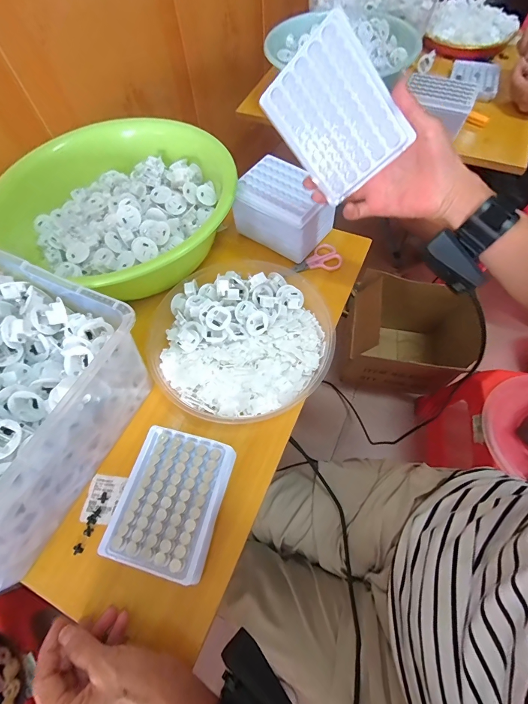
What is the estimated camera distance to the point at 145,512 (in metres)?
0.326

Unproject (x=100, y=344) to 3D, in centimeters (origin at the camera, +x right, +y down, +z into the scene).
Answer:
(-16.1, -0.8, 32.0)

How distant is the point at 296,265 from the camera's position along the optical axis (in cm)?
50.1

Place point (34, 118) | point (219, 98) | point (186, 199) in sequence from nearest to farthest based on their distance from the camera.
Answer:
point (186, 199) → point (34, 118) → point (219, 98)

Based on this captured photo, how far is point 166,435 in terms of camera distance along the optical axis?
1.199 ft

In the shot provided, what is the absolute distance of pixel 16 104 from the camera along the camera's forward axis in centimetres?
52.8

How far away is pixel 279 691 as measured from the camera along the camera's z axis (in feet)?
0.938

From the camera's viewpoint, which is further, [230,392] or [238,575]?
[238,575]

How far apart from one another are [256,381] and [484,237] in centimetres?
28.6

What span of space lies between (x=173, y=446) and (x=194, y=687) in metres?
0.200

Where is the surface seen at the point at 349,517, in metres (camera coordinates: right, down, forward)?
(0.114, 0.220, 0.432)

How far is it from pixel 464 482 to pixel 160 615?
1.218 feet

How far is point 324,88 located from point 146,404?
15.19 inches

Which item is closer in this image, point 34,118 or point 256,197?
point 256,197

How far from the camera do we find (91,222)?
49.7cm

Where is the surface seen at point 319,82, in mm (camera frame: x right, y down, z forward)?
(51, -251, 302)

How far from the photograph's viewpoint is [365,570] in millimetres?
421

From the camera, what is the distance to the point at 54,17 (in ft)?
1.744

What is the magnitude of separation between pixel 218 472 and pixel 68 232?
42.3cm

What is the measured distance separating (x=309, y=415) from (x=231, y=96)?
43.93 inches

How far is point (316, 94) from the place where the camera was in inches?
12.12

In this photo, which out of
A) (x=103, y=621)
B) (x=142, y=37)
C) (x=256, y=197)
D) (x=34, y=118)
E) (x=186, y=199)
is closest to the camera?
(x=103, y=621)

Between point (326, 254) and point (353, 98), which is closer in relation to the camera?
point (353, 98)
